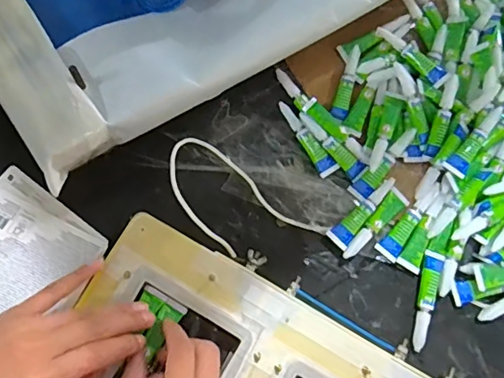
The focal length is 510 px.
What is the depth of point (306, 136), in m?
0.47
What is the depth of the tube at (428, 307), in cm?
43.3
